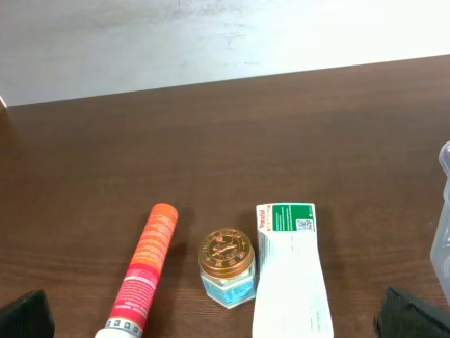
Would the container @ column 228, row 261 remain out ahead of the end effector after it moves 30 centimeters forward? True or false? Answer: False.
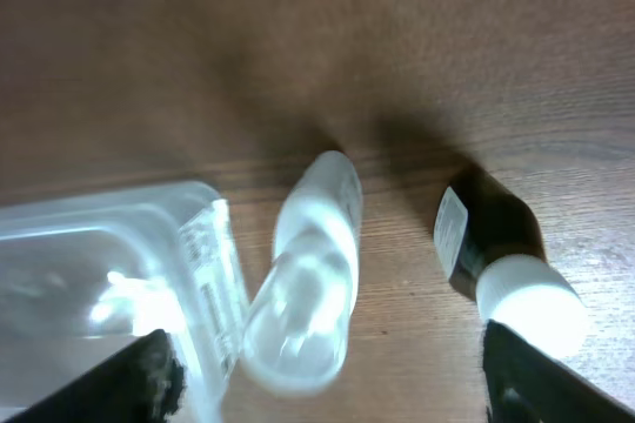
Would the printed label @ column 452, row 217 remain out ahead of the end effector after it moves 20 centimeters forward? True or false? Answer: False.
